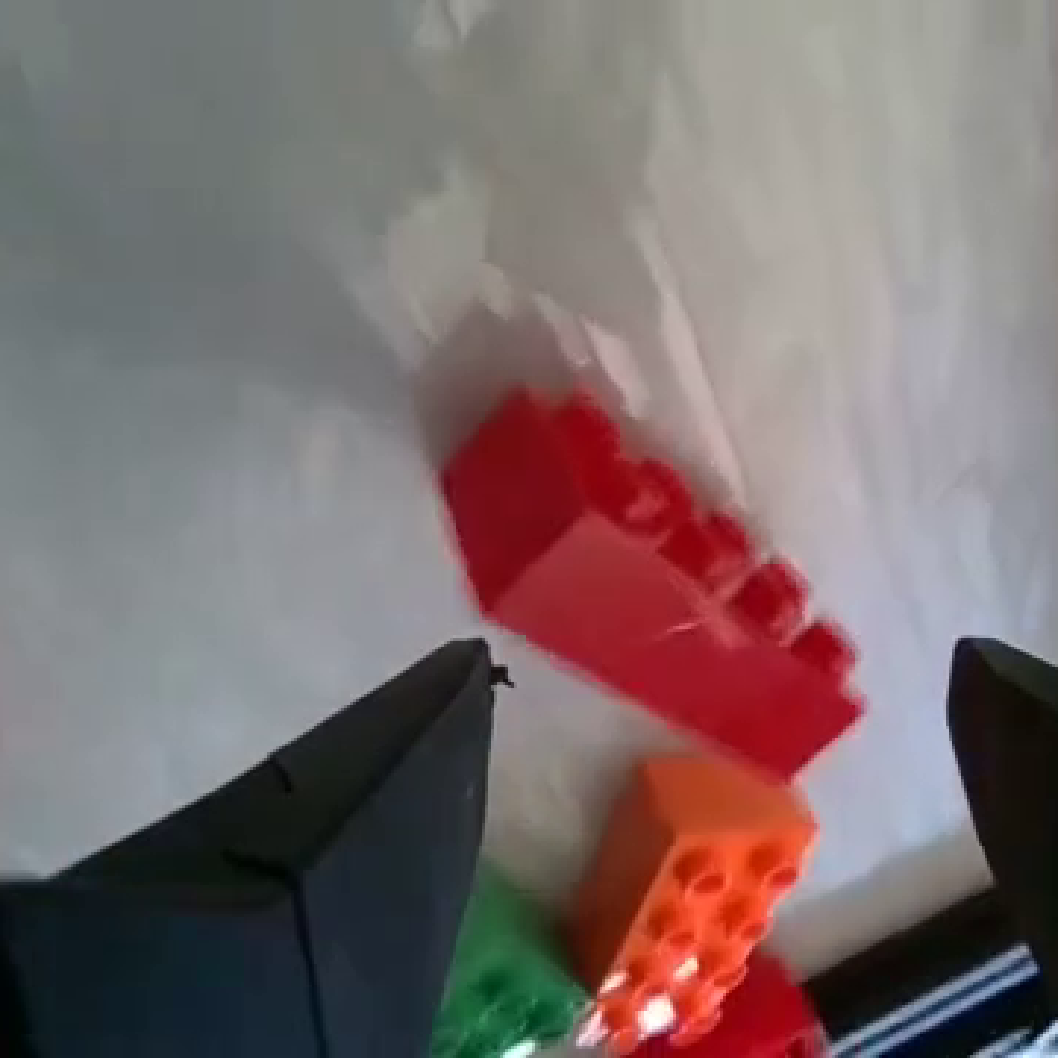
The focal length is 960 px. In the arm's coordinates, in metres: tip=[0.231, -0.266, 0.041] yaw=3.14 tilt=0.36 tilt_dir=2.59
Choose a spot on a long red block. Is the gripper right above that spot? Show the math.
Long red block: pixel (633, 601)
Spot straight below the gripper: (664, 620)
Offset right in the picture ≈ -0.004 m
Offset up in the picture ≈ 0.004 m
Picture right, in the arm's axes = (cos(yaw), sin(yaw)) = (cos(3.14), sin(3.14)) = (-1.000, 0.002)
Picture up, in the arm's axes = (-sin(yaw), cos(yaw)) = (-0.002, -1.000)
Move = offset right × picture right + offset up × picture up = -0.004 × (-1.000, 0.002) + 0.004 × (-0.002, -1.000) = (0.004, -0.004) m
Goal = tip + move = (0.231, -0.266) + (0.004, -0.004) = (0.235, -0.270) m
Distance to move = √(0.004² + (-0.004)²) = 0.006 m
Lined up (within 0.02 m)? 0.006 < 0.02, so yes
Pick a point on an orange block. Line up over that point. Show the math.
Orange block: pixel (695, 865)
Spot straight below the gripper: (664, 620)
Offset right in the picture ≈ 0.015 m
Offset up in the picture ≈ -0.072 m
Picture right, in the arm's axes = (cos(yaw), sin(yaw)) = (cos(3.14), sin(3.14)) = (-1.000, 0.002)
Picture up, in the arm's axes = (-sin(yaw), cos(yaw)) = (-0.002, -1.000)
Move = offset right × picture right + offset up × picture up = 0.015 × (-1.000, 0.002) + (-0.072) × (-0.002, -1.000) = (-0.015, 0.072) m
Goal = tip + move = (0.231, -0.266) + (-0.015, 0.072) = (0.216, -0.194) m
Distance to move = √((-0.015)² + 0.072²) = 0.074 m
Lined up already (within 0.02 m)? 0.074 ≥ 0.02, so no
